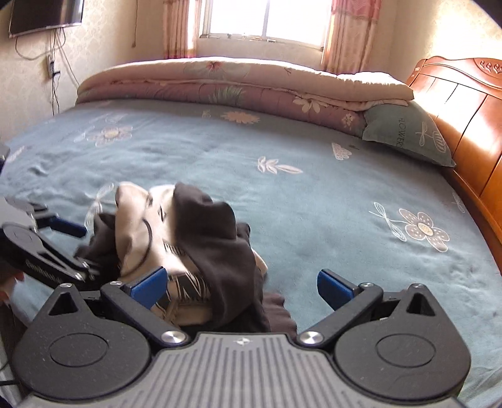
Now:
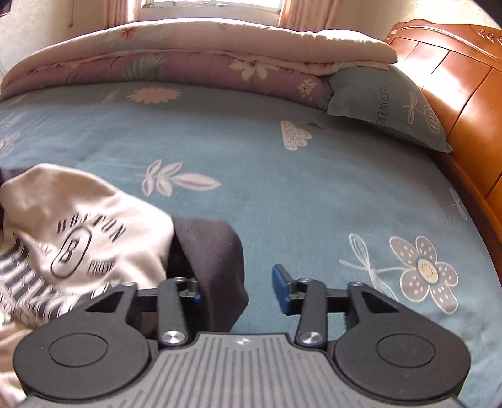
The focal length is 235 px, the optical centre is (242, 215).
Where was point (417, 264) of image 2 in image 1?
[418, 224]
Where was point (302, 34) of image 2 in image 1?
[344, 78]
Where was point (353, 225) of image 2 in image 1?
[376, 198]
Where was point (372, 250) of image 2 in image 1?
[387, 211]
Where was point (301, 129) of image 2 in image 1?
[345, 149]
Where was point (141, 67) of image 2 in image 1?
[225, 94]
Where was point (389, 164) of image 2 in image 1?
[404, 173]
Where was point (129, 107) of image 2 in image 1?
[226, 123]
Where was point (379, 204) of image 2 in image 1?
[393, 192]
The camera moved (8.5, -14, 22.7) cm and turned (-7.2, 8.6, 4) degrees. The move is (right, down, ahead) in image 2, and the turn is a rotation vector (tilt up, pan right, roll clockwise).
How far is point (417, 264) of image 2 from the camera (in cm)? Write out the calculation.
Same point in image 1: (418, 224)
Lens distortion: too large to triangulate
Estimated depth ≈ 27.7 cm
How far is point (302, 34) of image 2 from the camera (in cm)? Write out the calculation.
Same point in image 1: (344, 78)
Lens distortion: too large to triangulate
Estimated depth ≈ 54.5 cm
